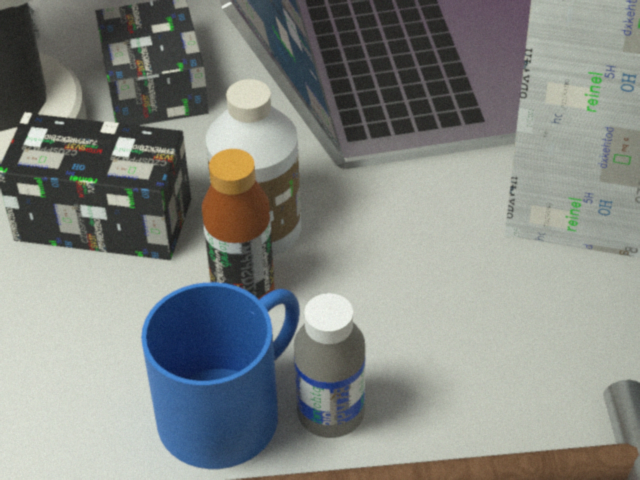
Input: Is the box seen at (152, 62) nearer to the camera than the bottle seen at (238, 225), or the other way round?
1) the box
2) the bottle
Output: 2
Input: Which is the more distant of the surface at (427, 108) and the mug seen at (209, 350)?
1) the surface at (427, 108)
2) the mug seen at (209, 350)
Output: 1
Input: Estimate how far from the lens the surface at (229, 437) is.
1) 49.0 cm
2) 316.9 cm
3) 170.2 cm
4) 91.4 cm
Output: 4
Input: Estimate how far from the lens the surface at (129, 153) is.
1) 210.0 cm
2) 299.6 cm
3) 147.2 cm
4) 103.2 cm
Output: 4
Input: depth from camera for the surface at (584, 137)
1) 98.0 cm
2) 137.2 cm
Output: 1
